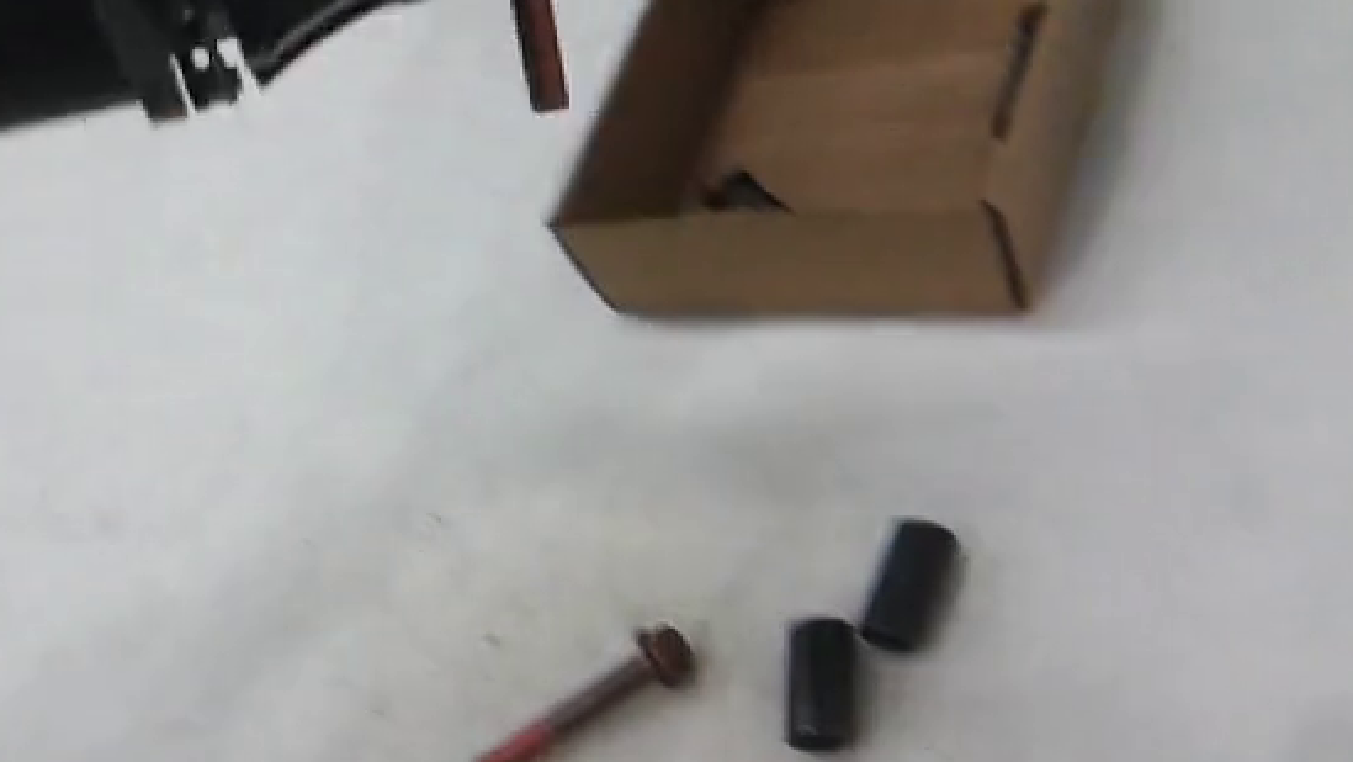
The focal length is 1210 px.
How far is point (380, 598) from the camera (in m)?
0.403
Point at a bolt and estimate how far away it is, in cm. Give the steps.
Location: (664, 659)
Edge pixels: (475, 760), (687, 643)
Size in the image = √((687 − 475)² + (760 − 643)²) = 242 px
Physical size ≈ 7.1 cm
Distance from the camera = focal length × physical size / size in the image = 1210 × 7.1 / 242 = 35.5 cm
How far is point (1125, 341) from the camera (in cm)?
33.7
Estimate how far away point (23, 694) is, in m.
0.448
